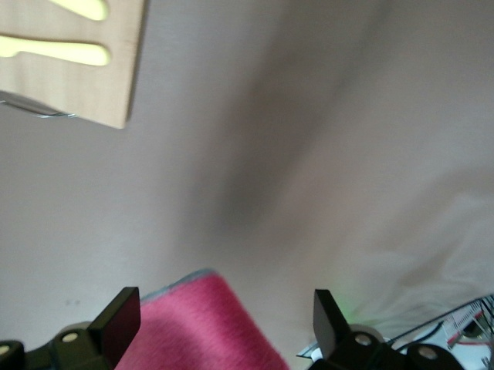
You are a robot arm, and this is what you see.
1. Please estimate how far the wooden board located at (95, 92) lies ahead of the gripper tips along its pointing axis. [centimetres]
21.7 cm
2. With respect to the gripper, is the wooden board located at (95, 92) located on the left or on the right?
left
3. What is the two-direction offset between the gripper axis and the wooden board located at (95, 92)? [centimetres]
left 17.4 cm, up 15.0 cm
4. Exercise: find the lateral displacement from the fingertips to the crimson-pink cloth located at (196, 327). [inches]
left 0.8 in
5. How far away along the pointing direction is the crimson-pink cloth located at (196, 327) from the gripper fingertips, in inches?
0.5 in
